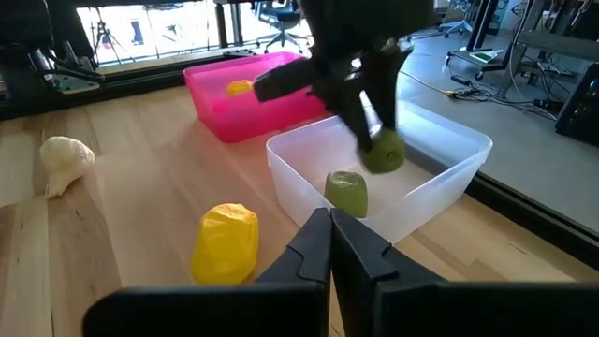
1. Where in the image can you see a lime?
(384, 153)
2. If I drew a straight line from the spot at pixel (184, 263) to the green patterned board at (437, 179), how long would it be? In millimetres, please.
no green patterned board in view
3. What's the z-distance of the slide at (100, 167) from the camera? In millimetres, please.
not visible
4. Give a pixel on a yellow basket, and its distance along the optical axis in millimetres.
no yellow basket in view
5. For my depth test, please say which of the spot at pixel (447, 79) and the spot at pixel (182, 167) is the farther object.
the spot at pixel (447, 79)
